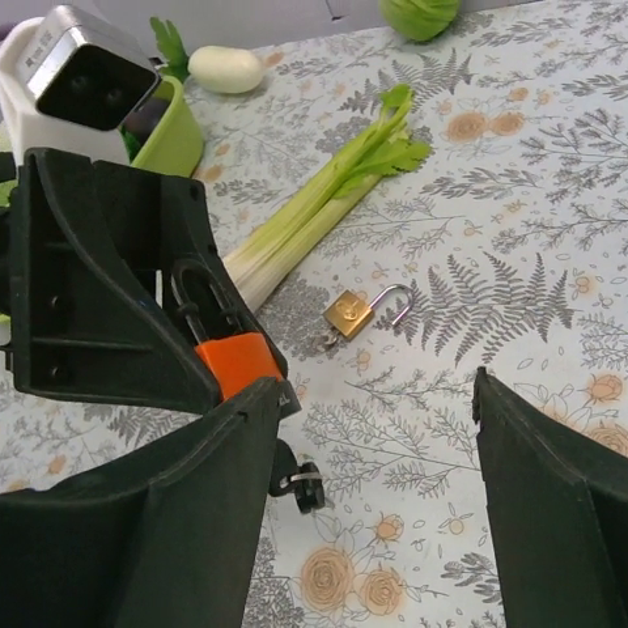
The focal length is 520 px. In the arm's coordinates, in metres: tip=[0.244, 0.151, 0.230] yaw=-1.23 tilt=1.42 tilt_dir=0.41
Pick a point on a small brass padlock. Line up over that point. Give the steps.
Small brass padlock: at (349, 313)
Spot straight below the gripper: (513, 513)
Error right in the image ≈ -0.113 m
Error up in the image ≈ 0.165 m
Image right, in the arm's axes = (cos(yaw), sin(yaw)) = (cos(-1.23), sin(-1.23)) = (0.334, -0.942)
Image up, in the arm's axes = (-sin(yaw), cos(yaw)) = (0.942, 0.334)
Move = error right × image right + error up × image up = -0.113 × (0.334, -0.942) + 0.165 × (0.942, 0.334) = (0.118, 0.162) m
Target = tip + move = (0.244, 0.151) + (0.118, 0.162) = (0.362, 0.313) m
Length of the move = √(0.118² + 0.162²) = 0.200 m
Lined up before moving (within 0.02 m)? 0.200 ≥ 0.02, so no
